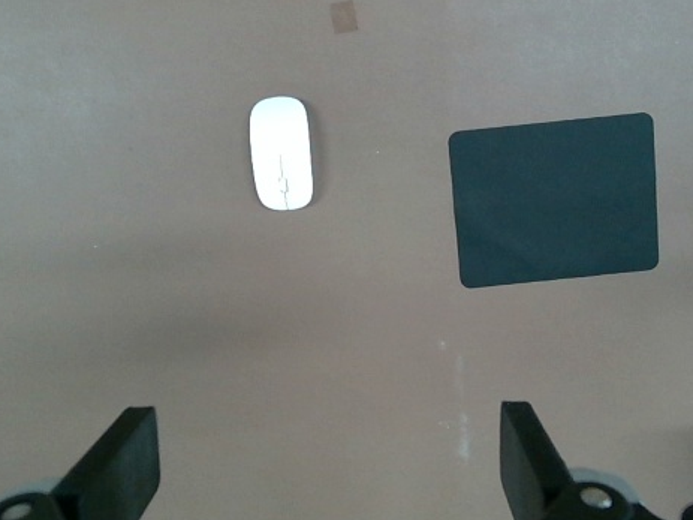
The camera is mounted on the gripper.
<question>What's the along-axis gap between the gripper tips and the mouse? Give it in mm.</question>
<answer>421 mm</answer>
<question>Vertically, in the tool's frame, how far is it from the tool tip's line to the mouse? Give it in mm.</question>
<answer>Up by 102 mm</answer>
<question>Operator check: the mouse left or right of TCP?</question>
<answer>Left</answer>
